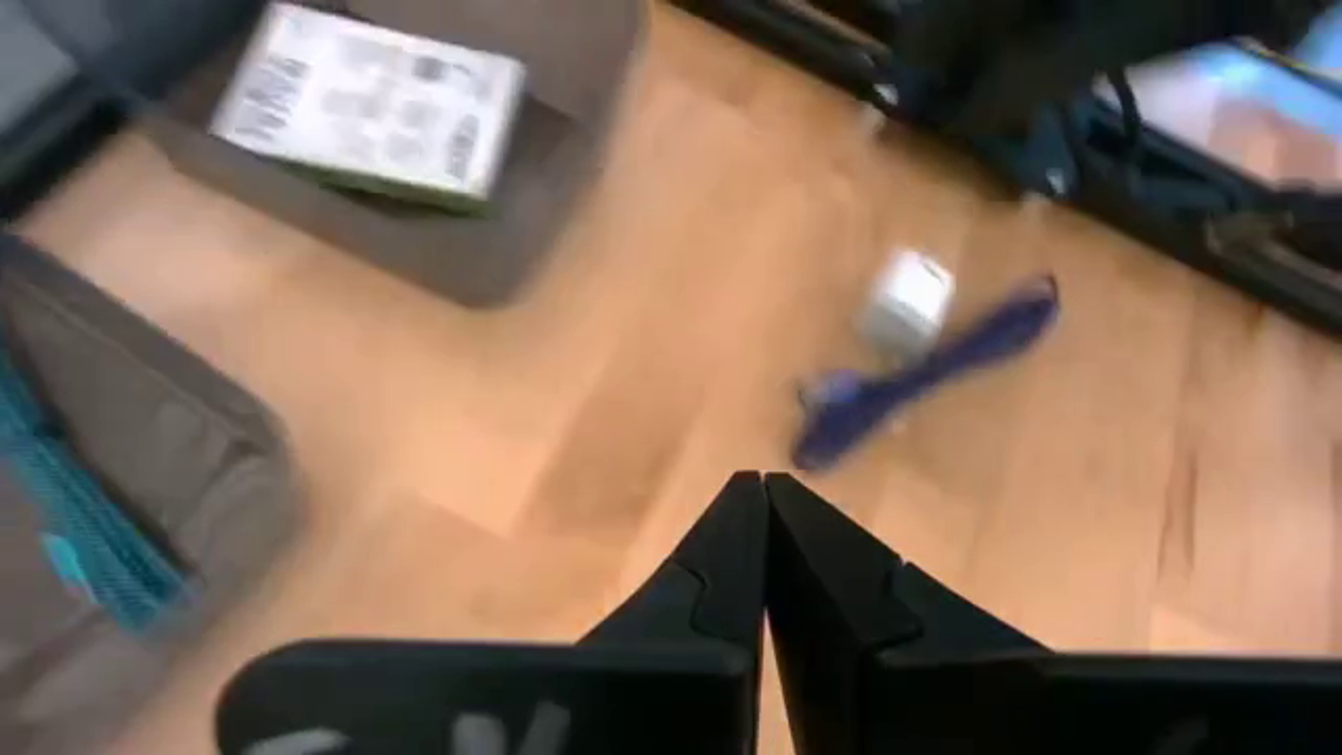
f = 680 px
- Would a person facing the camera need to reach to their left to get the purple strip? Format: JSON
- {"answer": "yes"}
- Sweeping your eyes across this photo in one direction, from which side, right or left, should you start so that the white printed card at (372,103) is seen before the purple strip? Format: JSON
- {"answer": "left"}
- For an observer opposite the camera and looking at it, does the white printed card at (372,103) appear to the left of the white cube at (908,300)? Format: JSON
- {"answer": "no"}
